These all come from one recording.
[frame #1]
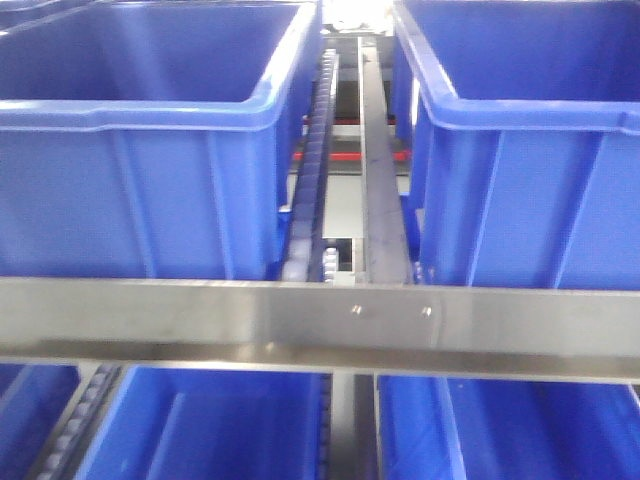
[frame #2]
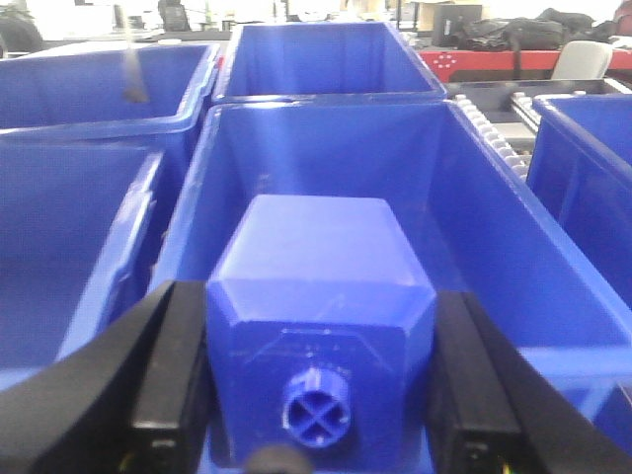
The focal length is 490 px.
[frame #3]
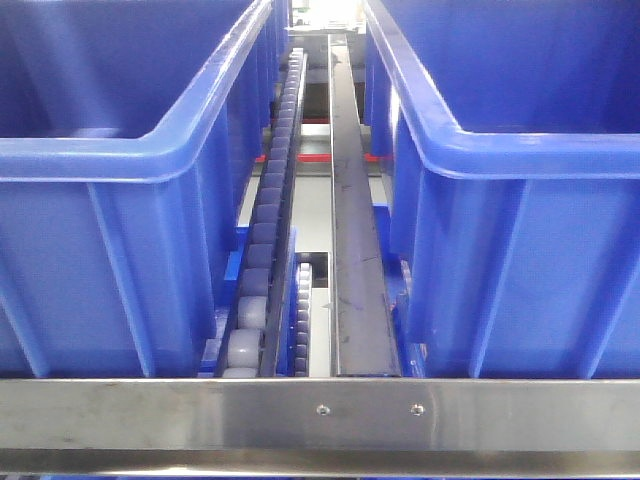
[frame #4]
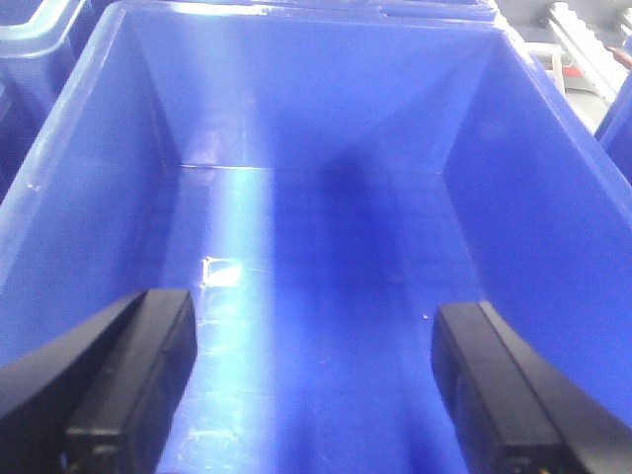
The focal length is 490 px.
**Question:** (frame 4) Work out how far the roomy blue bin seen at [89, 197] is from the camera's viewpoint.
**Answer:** approximately 311 mm

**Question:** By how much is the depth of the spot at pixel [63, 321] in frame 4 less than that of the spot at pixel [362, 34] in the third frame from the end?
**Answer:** 805 mm

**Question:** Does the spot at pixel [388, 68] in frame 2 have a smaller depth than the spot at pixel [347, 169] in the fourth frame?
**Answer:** no

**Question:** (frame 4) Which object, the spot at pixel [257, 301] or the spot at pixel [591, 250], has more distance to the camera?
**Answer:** the spot at pixel [257, 301]

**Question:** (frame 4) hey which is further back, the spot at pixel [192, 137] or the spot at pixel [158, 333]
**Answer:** the spot at pixel [192, 137]

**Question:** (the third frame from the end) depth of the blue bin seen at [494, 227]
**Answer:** approximately 532 mm

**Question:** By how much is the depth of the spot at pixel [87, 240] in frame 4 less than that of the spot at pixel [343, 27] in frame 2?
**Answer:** 749 mm

